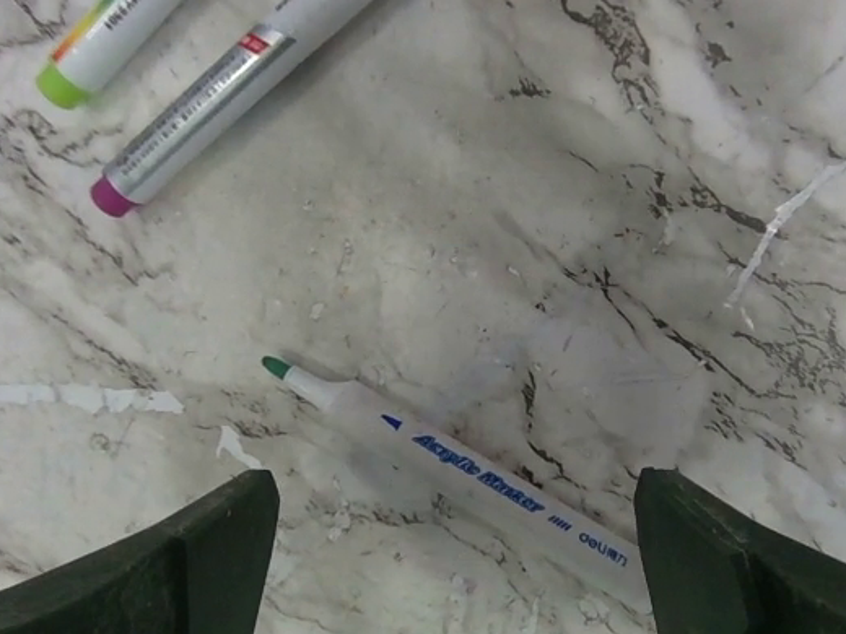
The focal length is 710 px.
- If the arm jogs its gripper a bit to the right in the camera image, does that move it toward or away from the yellow cap seen at (x=61, y=90)?
- Away from.
- If the yellow cap seen at (x=61, y=90) and the white pen seen at (x=511, y=504) were accidentally swapped, on which side of the white pen seen at (x=511, y=504) would the yellow cap seen at (x=61, y=90) then be, right or left?
- Right.
- Would a leftward swipe starting at the silvery-white pen seen at (x=270, y=49), as seen by the camera, head toward the white pen seen at (x=511, y=504)?
- No.
- Scrolling through this picture from its lower end, which of the white pen seen at (x=511, y=504) or the silvery-white pen seen at (x=270, y=49) do you come across first?
- The white pen.
